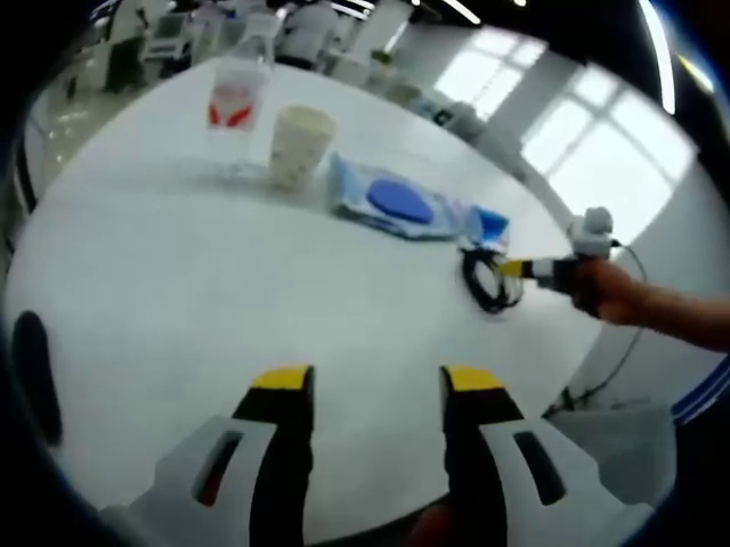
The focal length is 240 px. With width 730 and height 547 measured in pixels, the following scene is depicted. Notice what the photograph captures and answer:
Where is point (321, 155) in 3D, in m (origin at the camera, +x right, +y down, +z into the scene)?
(-0.056, -0.118, 0.232)

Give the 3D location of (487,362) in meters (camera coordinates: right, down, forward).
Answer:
(0.128, 0.107, 0.239)

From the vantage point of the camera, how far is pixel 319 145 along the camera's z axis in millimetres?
213

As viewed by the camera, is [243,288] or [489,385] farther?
[243,288]

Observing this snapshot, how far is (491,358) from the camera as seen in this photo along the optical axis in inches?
9.68

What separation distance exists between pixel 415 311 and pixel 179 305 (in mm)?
205

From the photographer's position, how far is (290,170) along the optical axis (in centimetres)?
22.7

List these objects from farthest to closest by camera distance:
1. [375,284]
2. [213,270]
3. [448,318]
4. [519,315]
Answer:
1. [519,315]
2. [448,318]
3. [375,284]
4. [213,270]

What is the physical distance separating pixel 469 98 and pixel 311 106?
3600 millimetres

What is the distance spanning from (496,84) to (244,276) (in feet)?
12.67

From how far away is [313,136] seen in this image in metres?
0.20

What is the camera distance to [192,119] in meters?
0.24

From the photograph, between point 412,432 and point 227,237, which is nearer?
point 412,432

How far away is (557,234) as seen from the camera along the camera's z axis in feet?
3.85

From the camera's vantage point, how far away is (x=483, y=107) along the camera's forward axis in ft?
8.69

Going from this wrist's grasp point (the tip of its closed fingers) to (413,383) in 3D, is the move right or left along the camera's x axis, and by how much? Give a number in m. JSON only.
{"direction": "right", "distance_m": 0.035}

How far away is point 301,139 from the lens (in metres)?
0.20

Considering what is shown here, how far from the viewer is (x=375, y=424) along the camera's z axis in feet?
0.49

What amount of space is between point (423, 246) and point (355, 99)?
0.62m

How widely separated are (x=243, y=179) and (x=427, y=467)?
32.0 centimetres

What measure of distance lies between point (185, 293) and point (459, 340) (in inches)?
9.97

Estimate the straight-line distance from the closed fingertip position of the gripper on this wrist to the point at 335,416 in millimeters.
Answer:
57

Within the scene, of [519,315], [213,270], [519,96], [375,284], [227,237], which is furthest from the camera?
[519,96]

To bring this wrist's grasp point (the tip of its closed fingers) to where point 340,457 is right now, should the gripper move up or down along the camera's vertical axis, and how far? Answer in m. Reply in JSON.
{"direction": "down", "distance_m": 0.073}

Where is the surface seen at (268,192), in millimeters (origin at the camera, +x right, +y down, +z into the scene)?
(-111, -80, 229)

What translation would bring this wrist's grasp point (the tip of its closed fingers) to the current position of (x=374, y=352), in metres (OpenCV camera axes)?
(0.003, 0.017, 0.060)

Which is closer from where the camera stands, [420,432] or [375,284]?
[420,432]
